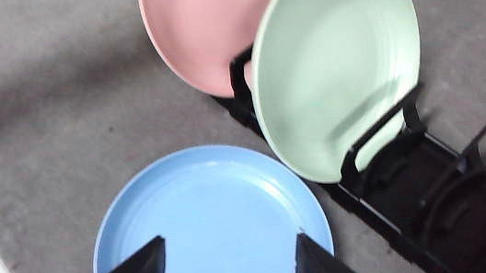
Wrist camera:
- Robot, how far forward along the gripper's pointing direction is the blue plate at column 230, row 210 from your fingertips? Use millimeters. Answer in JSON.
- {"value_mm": 233}
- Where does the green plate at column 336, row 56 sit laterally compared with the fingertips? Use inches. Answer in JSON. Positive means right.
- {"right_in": 3.9}
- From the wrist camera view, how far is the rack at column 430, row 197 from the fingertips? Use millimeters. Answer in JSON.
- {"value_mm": 238}
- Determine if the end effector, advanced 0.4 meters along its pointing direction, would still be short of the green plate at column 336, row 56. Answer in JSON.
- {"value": false}
